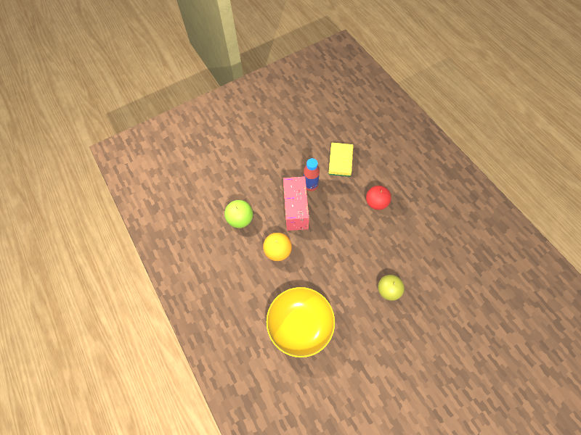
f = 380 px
[request] Please give distance of the bottle at x=311, y=175 from the sponge at x=340, y=159.
a) 14.6 centimetres
b) 132.5 centimetres
c) 30.5 centimetres
d) 63.6 centimetres
[reply] a
[request] What's the camera depth reading for the sponge at x=340, y=159?
a) 114.9 centimetres
b) 54.2 centimetres
[reply] a
[request] For the log: distance between the box at x=295, y=203 and the spot at x=185, y=6?
a) 84.0 centimetres
b) 172.6 centimetres
[reply] b
[request] Find the depth of the box at x=295, y=203.
a) 55.1 centimetres
b) 29.5 centimetres
c) 15.8 centimetres
d) 102.8 centimetres
[reply] d
